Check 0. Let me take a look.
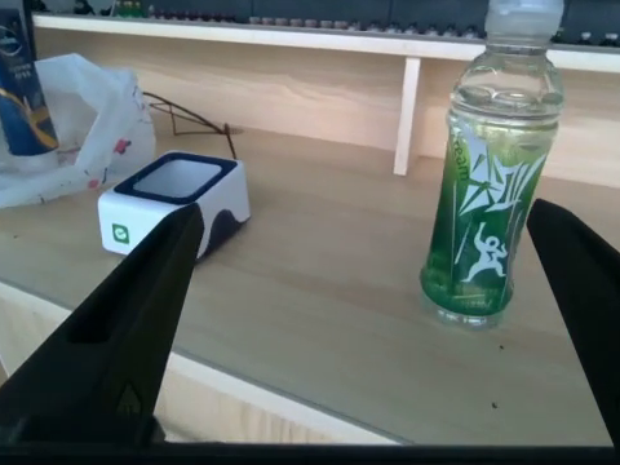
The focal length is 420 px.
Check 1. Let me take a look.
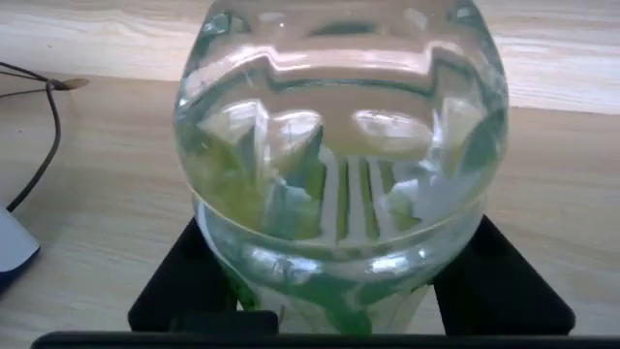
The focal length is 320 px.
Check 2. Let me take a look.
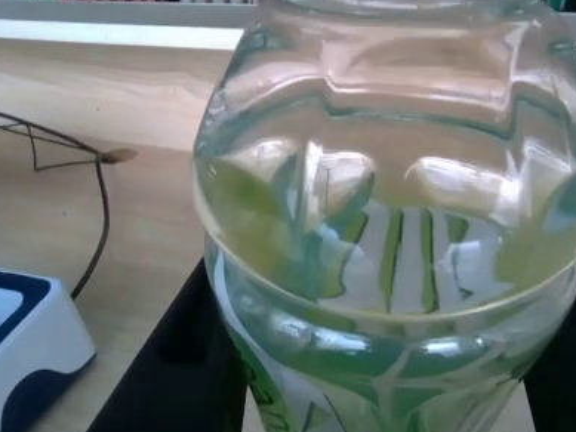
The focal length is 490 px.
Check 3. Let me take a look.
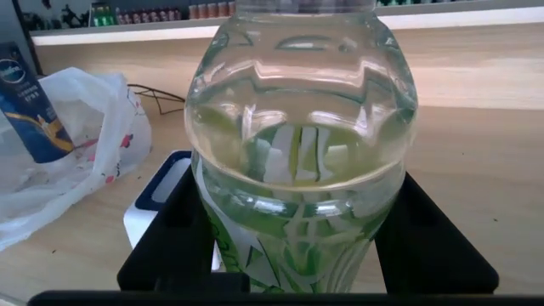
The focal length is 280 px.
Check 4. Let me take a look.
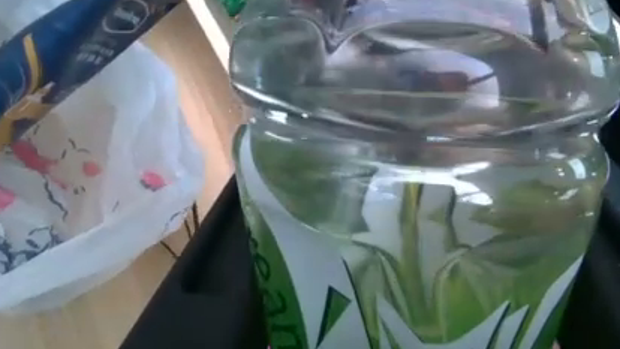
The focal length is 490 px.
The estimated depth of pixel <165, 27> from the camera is 73.8cm.
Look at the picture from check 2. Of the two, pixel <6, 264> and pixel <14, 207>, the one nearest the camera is pixel <6, 264>.
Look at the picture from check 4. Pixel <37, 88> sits 33.7cm from the camera.
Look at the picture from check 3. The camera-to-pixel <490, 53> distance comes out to 43.4cm.
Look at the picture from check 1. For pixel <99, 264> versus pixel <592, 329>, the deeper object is pixel <99, 264>.
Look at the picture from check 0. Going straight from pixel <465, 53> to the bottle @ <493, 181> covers 31.1cm.
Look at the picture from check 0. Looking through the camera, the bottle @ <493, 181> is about 24.3cm away.
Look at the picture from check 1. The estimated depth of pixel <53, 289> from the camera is 21.1cm.
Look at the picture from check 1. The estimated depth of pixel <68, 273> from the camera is 22.1cm.
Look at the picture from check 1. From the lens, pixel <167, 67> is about 47.3cm away.
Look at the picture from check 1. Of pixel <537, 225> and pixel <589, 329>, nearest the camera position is pixel <589, 329>.
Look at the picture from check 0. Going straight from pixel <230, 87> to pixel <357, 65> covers 25.4cm.
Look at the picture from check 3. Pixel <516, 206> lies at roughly 29.1cm from the camera.
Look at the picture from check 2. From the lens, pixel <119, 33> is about 50.8cm away.
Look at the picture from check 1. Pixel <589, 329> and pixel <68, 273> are 33.8cm apart.
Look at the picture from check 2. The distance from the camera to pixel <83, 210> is 52.4cm.
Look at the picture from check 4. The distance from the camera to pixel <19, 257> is 34.5cm.
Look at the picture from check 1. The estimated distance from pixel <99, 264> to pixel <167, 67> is 34.1cm.
